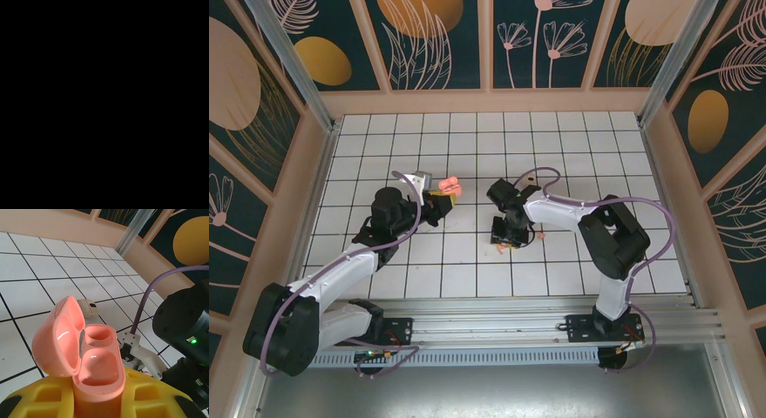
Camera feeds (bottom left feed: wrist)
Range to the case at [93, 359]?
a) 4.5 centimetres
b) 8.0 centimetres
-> b
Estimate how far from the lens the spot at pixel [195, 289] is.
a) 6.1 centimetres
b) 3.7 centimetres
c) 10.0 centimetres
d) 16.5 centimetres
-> d
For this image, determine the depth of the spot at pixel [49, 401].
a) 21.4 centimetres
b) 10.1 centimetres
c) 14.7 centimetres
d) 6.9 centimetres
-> d
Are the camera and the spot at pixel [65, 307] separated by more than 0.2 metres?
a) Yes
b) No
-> b
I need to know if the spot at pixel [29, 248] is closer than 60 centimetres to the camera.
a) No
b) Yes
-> b
